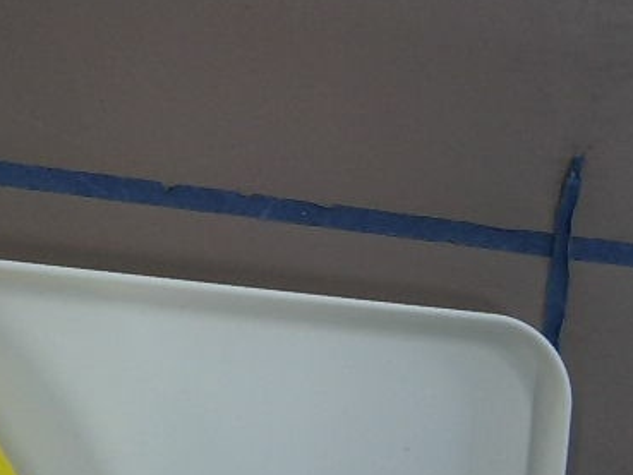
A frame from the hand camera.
Tell me the distance from the viewpoint to the spot at (30, 367).
1) 12.0 in 2) 6.1 in 3) 3.1 in
Answer: 1
Where along the depth axis is the spot at (261, 0), counting from the camera?
1) 12.8 in 2) 8.7 in
Answer: 1
Measure how far the spot at (520, 107) and the spot at (223, 280) are from each other.
1) 1.4 in 2) 5.7 in 3) 2.8 in
Answer: 2
What depth does the camera see the spot at (273, 359) at?
1) 12.6 in 2) 4.9 in 3) 7.9 in 4) 3.1 in
Answer: 1
So how far is the spot at (235, 407) from the spot at (536, 175)?
1) 4.1 in 2) 1.8 in 3) 6.2 in 4) 2.7 in
Answer: 3
Is the gap between the camera and the spot at (520, 107) smaller than 30 in?
1) Yes 2) No
Answer: 1
Quick one: depth of the spot at (235, 407)?
1) 18.0 in 2) 12.4 in
Answer: 2
